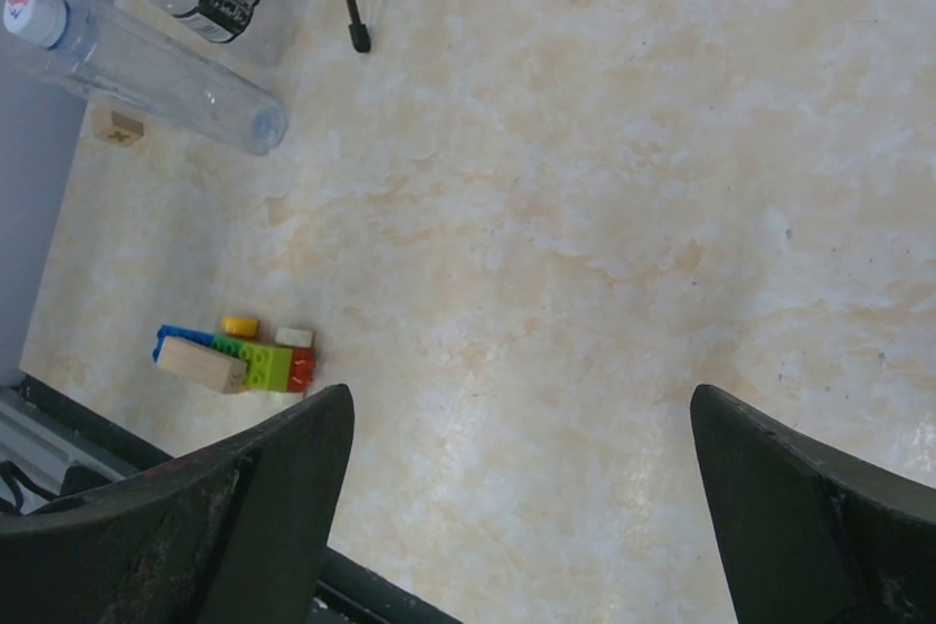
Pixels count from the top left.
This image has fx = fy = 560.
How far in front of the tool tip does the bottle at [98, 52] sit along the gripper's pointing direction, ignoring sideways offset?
28.0 cm.
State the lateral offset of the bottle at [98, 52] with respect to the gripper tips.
Left by 27.7 cm.
